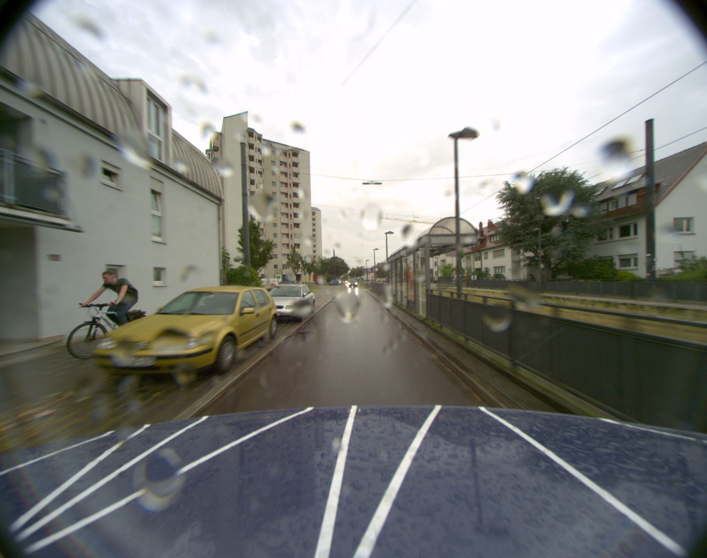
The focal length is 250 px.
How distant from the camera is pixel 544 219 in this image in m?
28.4

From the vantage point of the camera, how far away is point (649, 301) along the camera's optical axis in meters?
11.2

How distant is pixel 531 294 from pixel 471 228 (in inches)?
523

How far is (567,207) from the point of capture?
22409 millimetres

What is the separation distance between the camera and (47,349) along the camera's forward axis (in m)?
5.53

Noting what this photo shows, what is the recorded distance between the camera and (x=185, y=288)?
10247 mm

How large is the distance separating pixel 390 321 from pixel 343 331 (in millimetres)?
2291

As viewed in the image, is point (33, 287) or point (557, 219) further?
point (557, 219)

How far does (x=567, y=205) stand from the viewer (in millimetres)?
22441

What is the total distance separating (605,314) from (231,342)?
1355cm

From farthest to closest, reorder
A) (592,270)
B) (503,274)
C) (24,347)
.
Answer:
1. (503,274)
2. (592,270)
3. (24,347)

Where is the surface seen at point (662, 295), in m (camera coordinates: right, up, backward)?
(13.20, -0.60, -10.67)

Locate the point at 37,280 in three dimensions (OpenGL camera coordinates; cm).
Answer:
(-708, 2, -553)

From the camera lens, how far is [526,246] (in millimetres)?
25280

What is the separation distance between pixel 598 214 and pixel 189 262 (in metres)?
31.3

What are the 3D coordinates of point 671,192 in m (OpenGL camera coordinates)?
(25.80, 7.29, -20.25)

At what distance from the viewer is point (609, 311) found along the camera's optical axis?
33.1 feet

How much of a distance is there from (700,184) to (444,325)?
31.2 m

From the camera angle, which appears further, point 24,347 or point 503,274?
point 503,274

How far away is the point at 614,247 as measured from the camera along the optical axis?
23473mm

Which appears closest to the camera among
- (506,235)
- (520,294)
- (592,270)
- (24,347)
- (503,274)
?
(24,347)

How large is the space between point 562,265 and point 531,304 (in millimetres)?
19278

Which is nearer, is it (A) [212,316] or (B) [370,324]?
(A) [212,316]
